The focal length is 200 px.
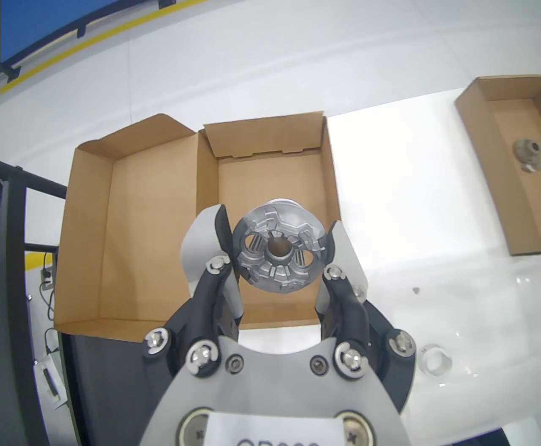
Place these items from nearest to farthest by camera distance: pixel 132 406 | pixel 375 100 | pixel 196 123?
pixel 132 406 → pixel 375 100 → pixel 196 123

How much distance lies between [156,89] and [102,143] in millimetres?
1034

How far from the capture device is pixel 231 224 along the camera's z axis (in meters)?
0.37

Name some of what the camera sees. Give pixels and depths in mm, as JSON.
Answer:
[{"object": "white table", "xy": [405, 181], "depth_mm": 350}]

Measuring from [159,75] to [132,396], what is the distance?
1.48 meters

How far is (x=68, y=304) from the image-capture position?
316 millimetres

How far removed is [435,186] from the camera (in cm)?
34.1

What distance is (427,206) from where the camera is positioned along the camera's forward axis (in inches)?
13.30

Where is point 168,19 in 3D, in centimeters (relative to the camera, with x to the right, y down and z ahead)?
(-60.8, -130.1, 117.8)

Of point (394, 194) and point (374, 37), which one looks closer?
point (394, 194)

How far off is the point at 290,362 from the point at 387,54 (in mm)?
1364

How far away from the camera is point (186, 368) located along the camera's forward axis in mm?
62

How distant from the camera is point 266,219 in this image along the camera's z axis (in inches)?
4.56

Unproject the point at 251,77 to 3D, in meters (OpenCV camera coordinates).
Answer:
(-0.067, -0.761, 1.018)

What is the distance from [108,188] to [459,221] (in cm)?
65.0

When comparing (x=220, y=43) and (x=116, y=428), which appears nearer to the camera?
(x=116, y=428)

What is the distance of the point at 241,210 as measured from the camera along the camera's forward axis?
37.6 cm

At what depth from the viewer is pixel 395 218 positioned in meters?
0.34
